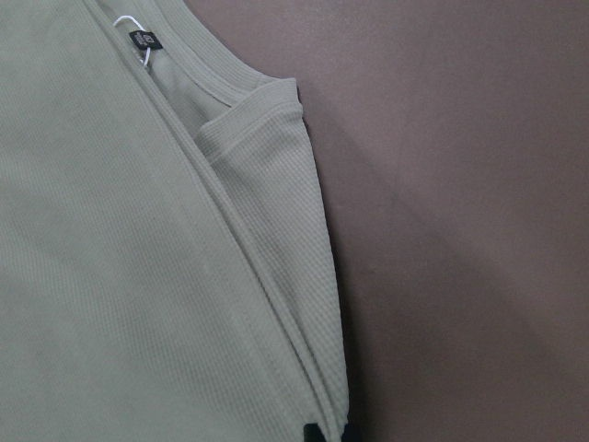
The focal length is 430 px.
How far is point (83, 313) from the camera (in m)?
0.24
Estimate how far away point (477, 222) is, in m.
0.19
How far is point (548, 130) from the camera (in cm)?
19.5
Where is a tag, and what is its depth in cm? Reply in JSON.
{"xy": [144, 39], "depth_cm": 25.0}
